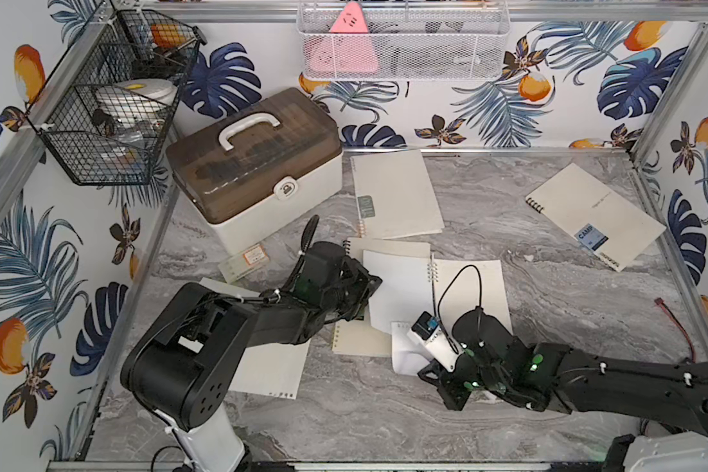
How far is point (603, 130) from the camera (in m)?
1.230
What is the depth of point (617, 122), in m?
1.211
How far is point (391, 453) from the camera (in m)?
0.802
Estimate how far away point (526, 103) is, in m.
1.158
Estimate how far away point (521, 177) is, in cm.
119.4
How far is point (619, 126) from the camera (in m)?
1.220
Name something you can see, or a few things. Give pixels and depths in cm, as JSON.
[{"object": "cream spiral notebook", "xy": [394, 197], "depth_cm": 114.1}, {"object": "cream notebook", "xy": [603, 221], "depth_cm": 110.5}, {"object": "brown lid storage box", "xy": [251, 170], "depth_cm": 91.9}]
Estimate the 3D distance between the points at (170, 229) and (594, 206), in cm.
98.2
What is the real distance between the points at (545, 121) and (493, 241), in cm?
35.8
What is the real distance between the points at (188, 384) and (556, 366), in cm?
43.5
